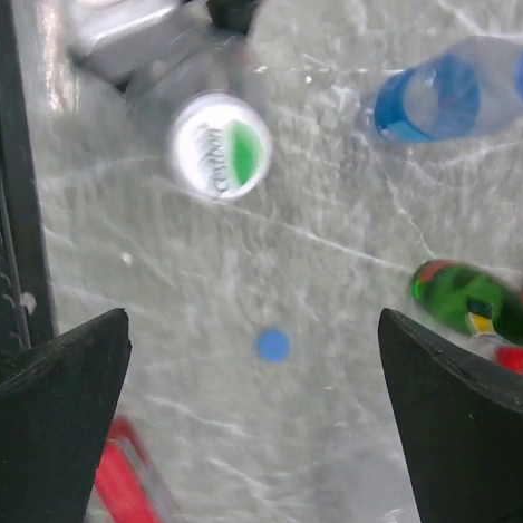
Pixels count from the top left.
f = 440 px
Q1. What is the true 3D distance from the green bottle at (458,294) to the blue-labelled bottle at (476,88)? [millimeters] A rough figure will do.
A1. 197 mm

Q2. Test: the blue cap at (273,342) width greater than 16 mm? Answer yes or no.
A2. yes

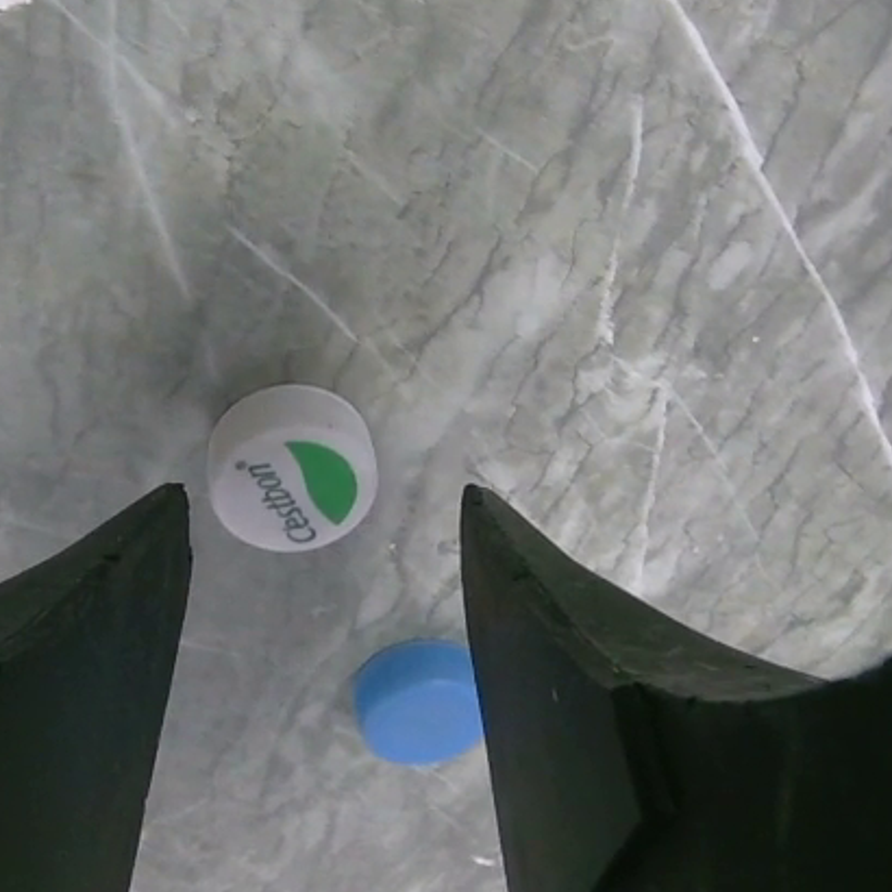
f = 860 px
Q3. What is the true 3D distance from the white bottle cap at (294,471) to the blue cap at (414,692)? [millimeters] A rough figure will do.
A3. 74 mm

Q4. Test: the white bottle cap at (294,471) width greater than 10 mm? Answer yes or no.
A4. yes

